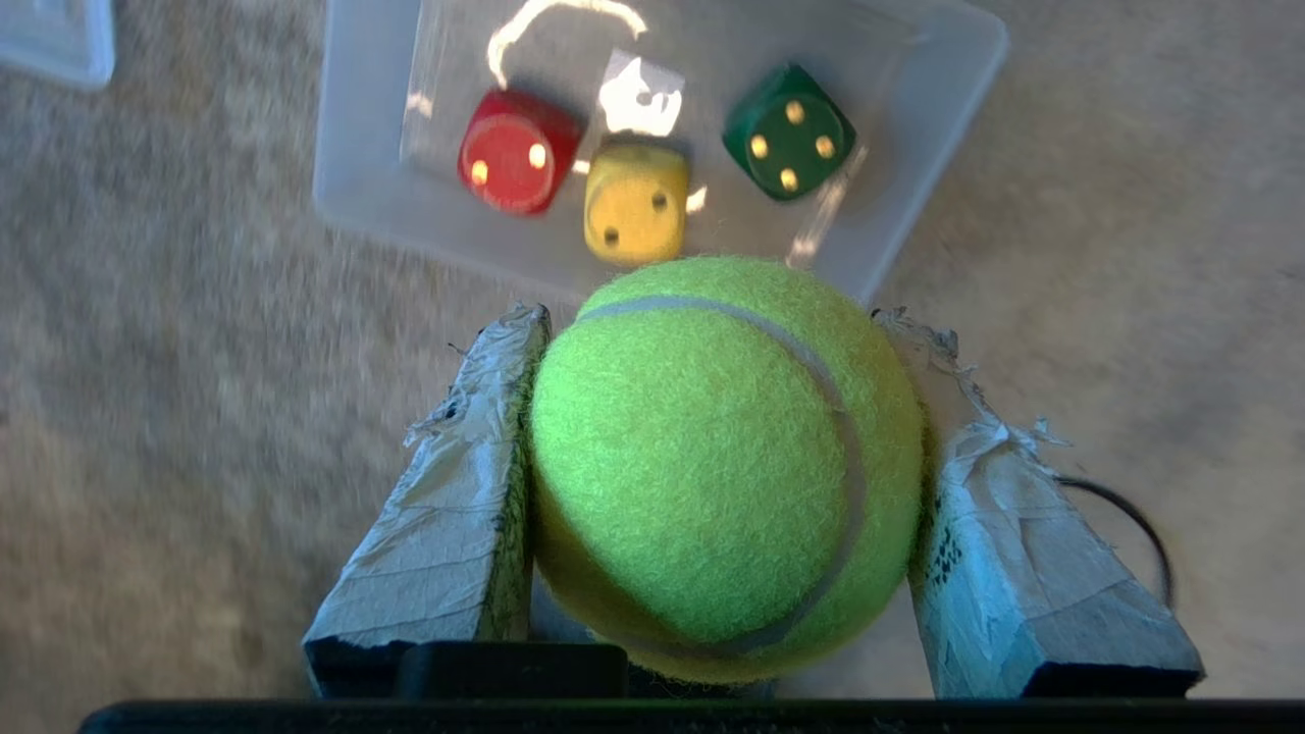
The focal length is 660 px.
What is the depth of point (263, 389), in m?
0.453
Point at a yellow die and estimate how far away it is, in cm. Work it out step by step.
Pixel: (636, 195)
Edge pixels: (585, 200), (685, 210)
Span in pixels = sqrt((685 - 585)^2 + (210 - 200)^2) = 100 px
Real span ≈ 5.0 cm
Distance = focal length * real span / span in pixels = 660 * 5.0 / 100 = 33.0 cm
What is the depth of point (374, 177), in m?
0.340
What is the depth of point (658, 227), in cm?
33.0
